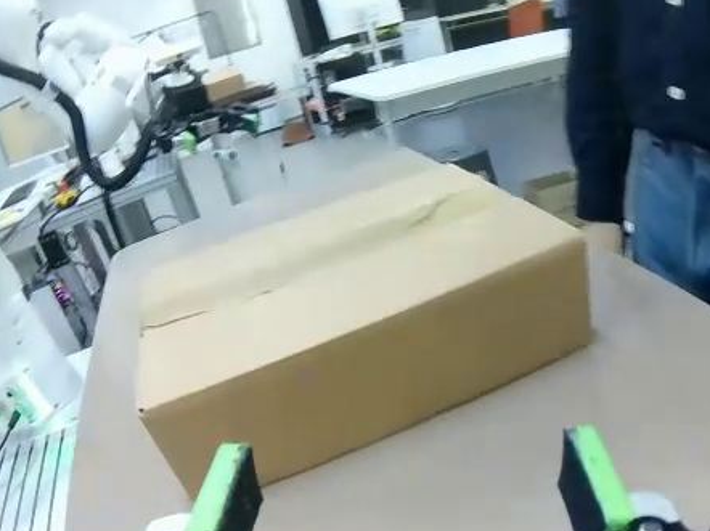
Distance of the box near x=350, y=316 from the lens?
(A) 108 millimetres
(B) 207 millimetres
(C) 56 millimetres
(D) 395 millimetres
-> (D)
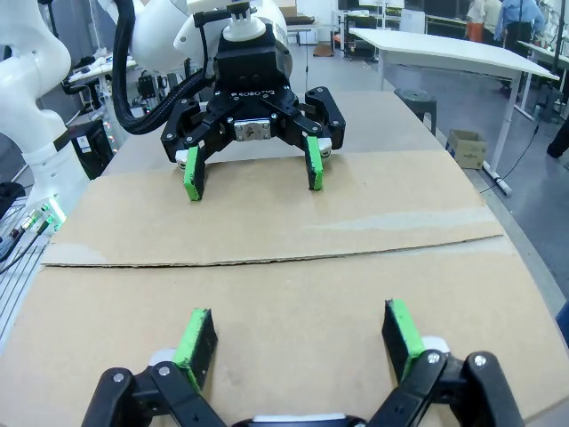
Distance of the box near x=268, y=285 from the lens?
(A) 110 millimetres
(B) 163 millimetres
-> (B)
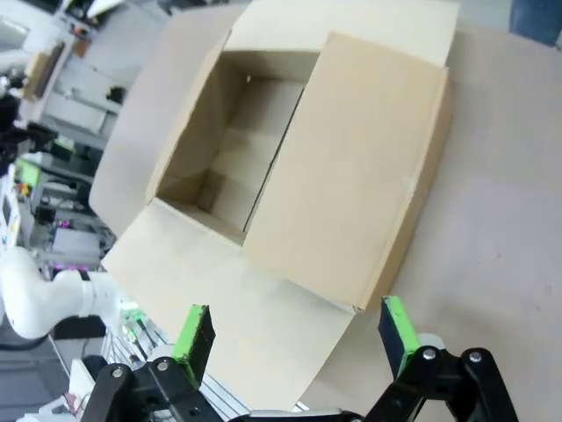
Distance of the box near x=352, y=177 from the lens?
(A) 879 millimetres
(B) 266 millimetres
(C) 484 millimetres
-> (B)
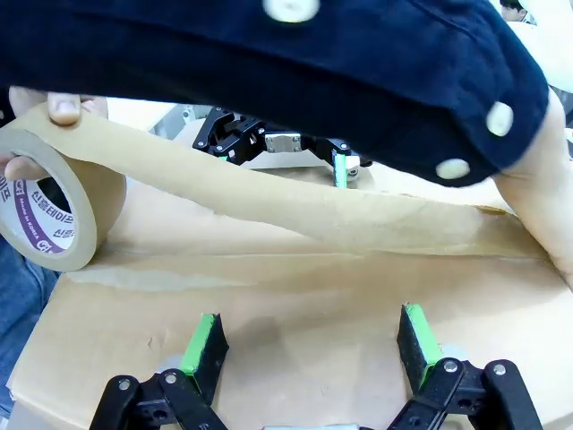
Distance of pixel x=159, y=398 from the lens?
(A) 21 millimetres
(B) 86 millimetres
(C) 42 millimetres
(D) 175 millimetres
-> (B)
